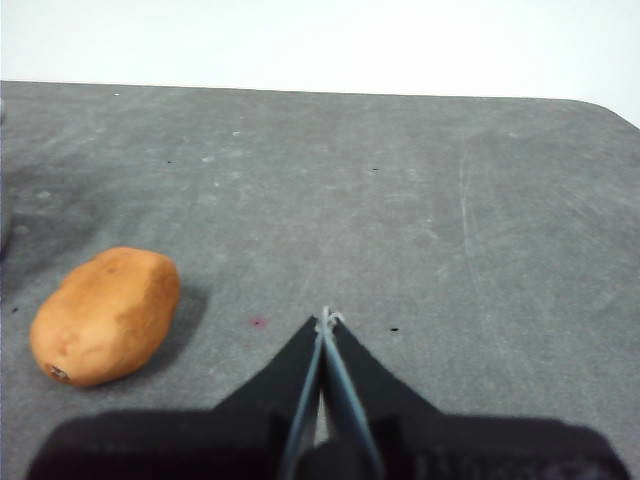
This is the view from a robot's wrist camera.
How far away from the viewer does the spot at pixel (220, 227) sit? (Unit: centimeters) 39.1
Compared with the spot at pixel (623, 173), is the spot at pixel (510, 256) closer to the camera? Yes
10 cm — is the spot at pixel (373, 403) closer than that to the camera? Yes
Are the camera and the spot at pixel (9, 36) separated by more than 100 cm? No
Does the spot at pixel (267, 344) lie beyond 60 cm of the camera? No
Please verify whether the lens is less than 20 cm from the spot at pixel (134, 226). No
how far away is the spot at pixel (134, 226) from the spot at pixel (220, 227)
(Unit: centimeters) 7.3
